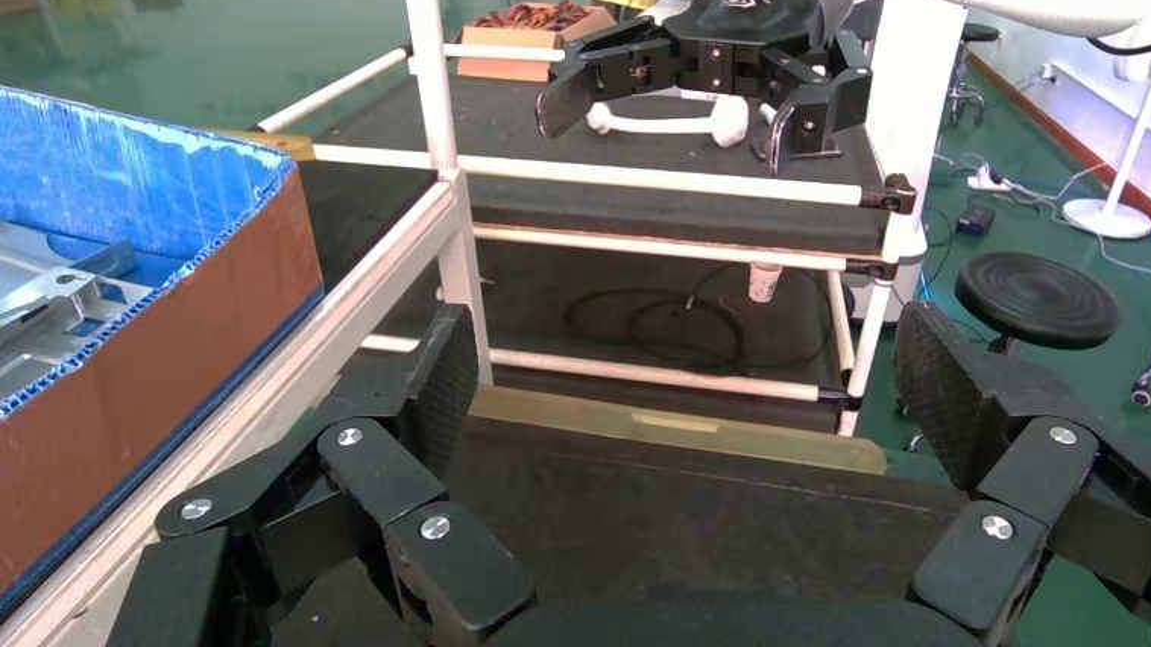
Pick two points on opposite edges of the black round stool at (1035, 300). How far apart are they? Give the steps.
True size: about 31.1 cm
Edges: (960, 303), (1114, 297)
Size in the image = sqrt((1114 - 960)^2 + (303 - 297)^2) = 154 px
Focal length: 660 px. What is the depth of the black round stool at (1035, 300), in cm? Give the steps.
Depth = focal length * true size / size in the image = 660 * 31.1 / 154 = 133.3 cm
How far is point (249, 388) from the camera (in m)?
0.377
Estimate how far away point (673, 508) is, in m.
0.548
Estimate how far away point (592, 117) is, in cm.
127.4
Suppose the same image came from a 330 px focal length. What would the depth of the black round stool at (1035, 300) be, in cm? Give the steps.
Depth = focal length * true size / size in the image = 330 * 31.1 / 154 = 66.6 cm
